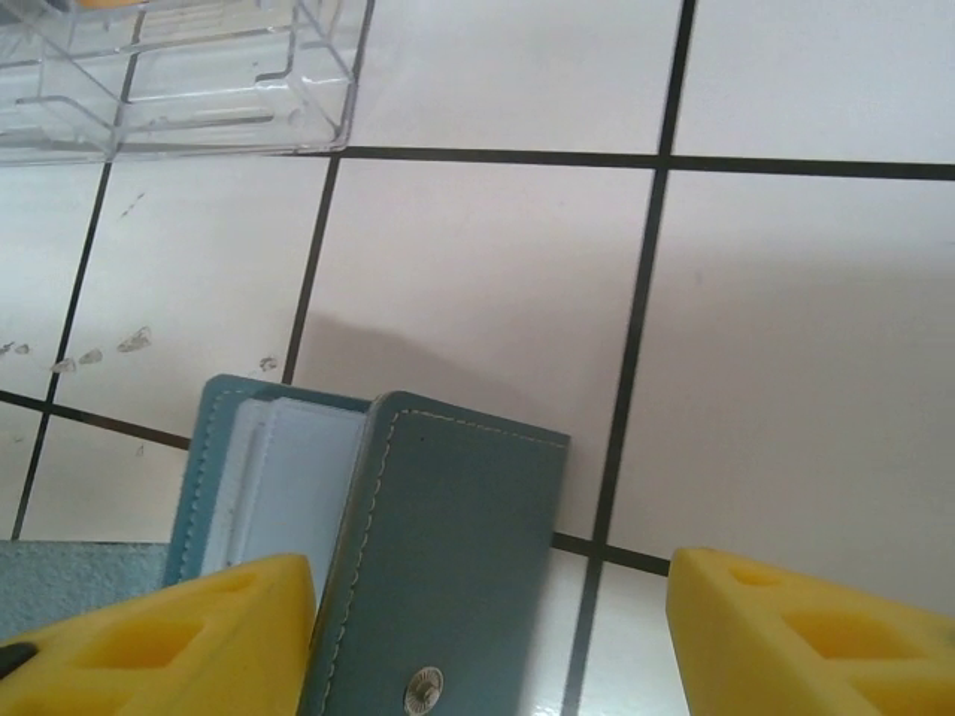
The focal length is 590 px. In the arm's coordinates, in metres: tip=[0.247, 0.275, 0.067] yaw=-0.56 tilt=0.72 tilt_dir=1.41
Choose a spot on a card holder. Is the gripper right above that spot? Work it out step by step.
Card holder: at (449, 554)
Spot straight below the gripper: (564, 543)
Gap right in the image ≈ -0.012 m
Gap up in the image ≈ 0.003 m
Image right, in the arm's axes = (cos(yaw), sin(yaw)) = (cos(-0.56), sin(-0.56)) = (0.847, -0.531)
Image up, in the arm's axes = (-sin(yaw), cos(yaw)) = (0.531, 0.847)
Move = gap right * image right + gap up * image up = -0.012 * (0.847, -0.531) + 0.003 * (0.531, 0.847) = (-0.009, 0.009) m
Target = tip + move = (0.247, 0.275) + (-0.009, 0.009) = (0.238, 0.284) m
Length of the move = sqrt((-0.009)^2 + 0.009^2) = 0.013 m
Lined up (within 0.02 m)? 0.013 < 0.02, so yes
